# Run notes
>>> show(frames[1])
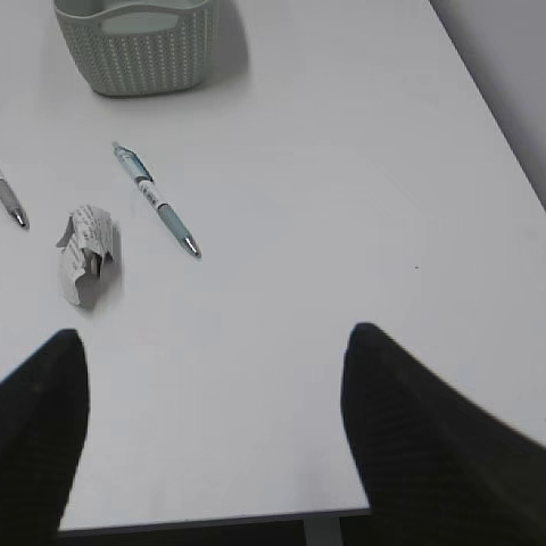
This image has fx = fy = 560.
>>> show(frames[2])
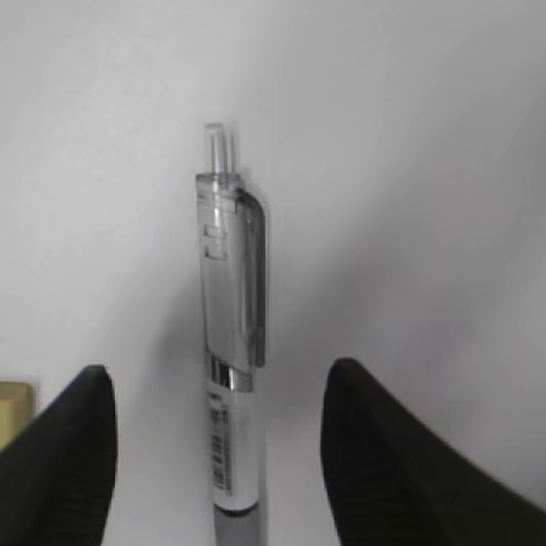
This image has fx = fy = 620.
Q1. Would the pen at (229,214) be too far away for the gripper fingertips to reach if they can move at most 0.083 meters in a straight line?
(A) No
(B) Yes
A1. A

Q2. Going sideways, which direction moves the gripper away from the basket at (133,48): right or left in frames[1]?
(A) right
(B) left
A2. A

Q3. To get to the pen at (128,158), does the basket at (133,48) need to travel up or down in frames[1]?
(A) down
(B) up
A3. A

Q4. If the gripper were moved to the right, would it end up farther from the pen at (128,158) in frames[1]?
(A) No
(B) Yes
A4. B

